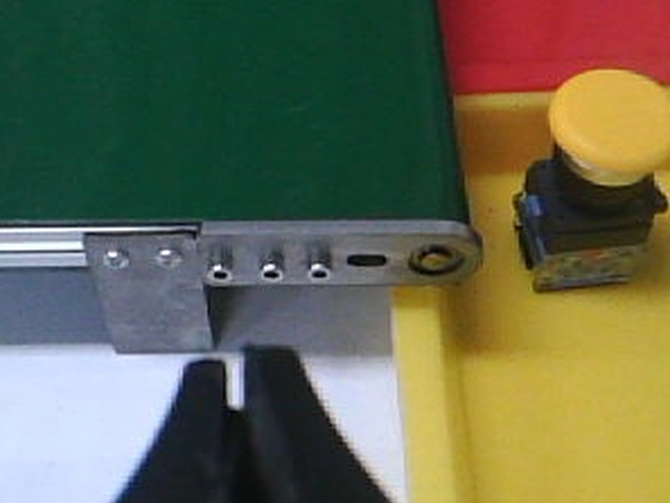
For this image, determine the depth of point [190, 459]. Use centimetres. ~9.1 cm
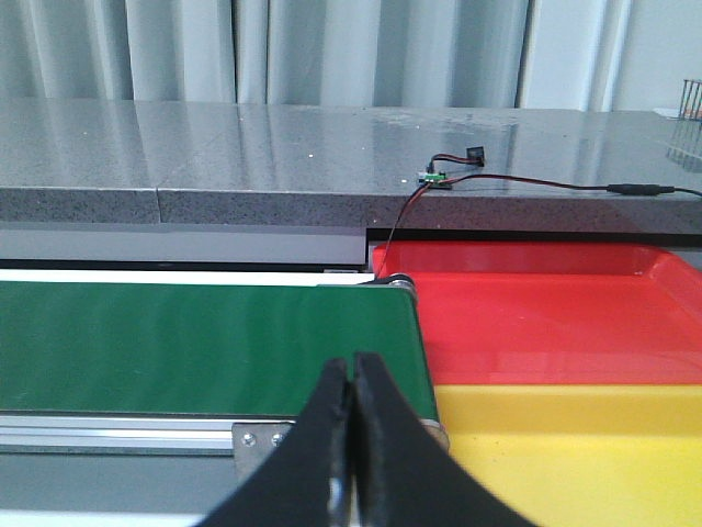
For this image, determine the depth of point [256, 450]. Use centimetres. ~29.1 cm
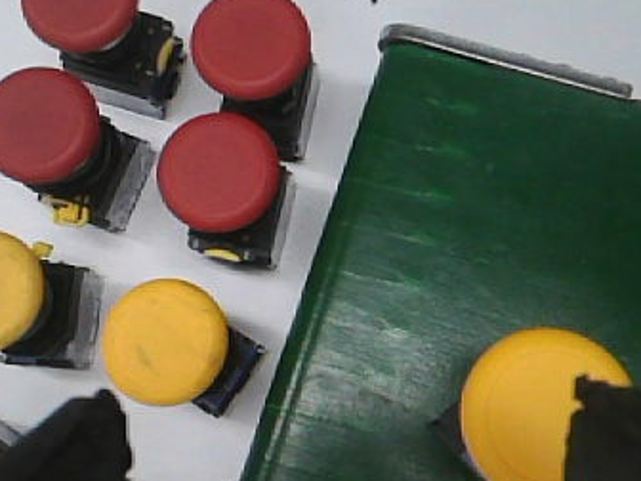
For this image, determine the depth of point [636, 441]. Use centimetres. ~10.2 cm
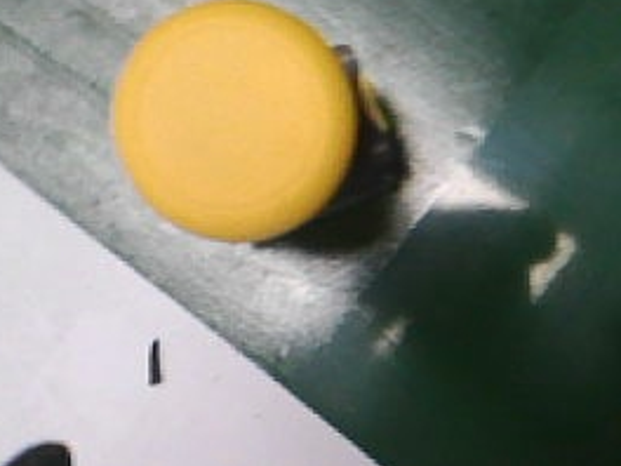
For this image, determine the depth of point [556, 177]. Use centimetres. ~24.2 cm
